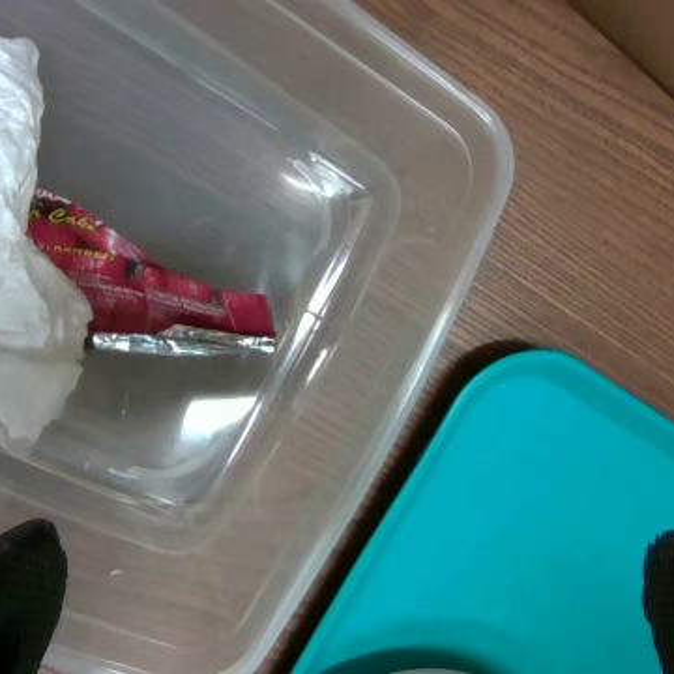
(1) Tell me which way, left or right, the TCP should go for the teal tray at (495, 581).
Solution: Right, that's it.
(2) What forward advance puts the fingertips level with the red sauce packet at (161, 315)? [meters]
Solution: That'd be 0.13 meters.
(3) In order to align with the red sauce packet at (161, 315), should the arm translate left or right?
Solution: Left, judging by the image.
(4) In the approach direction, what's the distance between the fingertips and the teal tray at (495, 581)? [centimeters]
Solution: 15 centimeters or so.
